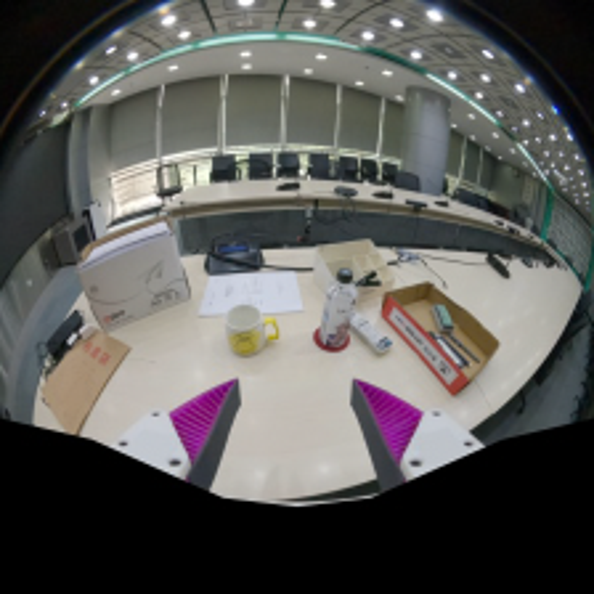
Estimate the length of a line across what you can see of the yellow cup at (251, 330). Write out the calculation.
Real size ≈ 10.8 cm
Edges: (251, 306), (251, 354)
Size in the image = 354 - 306 = 48 px
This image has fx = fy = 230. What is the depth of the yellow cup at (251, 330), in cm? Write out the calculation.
Depth = focal length * real size / size in the image = 230 * 10.8 / 48 = 51.8 cm
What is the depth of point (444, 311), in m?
0.613
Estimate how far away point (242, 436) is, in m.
0.356
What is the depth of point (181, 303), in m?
0.640
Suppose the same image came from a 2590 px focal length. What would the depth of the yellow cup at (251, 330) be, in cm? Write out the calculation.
Depth = focal length * real size / size in the image = 2590 * 10.8 / 48 = 582.8 cm
